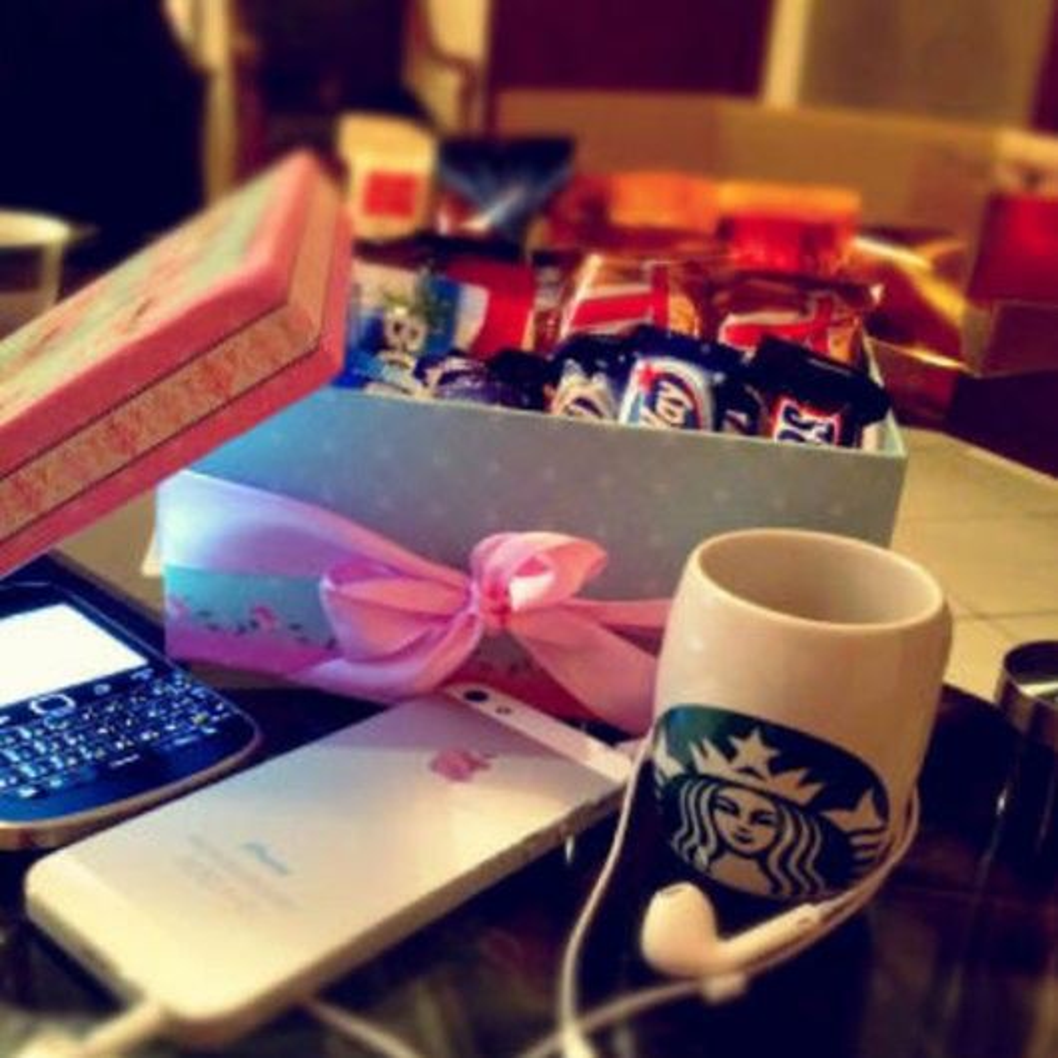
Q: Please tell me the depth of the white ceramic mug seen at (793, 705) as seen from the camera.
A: 45.4 cm
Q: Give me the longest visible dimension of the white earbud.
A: 3.5 cm
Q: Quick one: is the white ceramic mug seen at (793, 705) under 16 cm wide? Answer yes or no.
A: Yes
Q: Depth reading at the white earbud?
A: 44.2 cm
